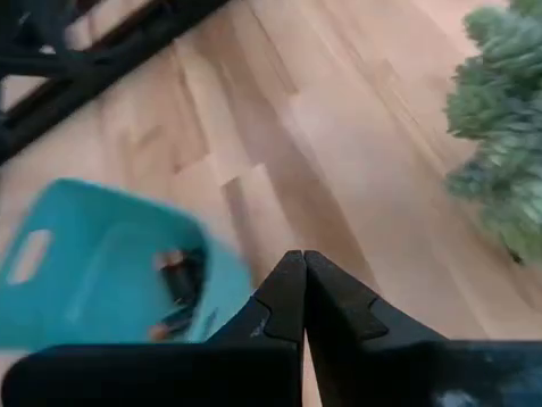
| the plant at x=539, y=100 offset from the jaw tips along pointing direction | 0.039 m |
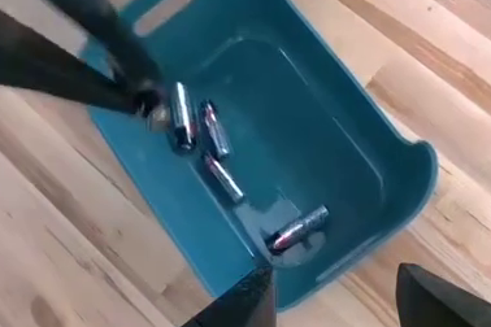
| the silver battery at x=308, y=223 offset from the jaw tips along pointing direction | 0.188 m |
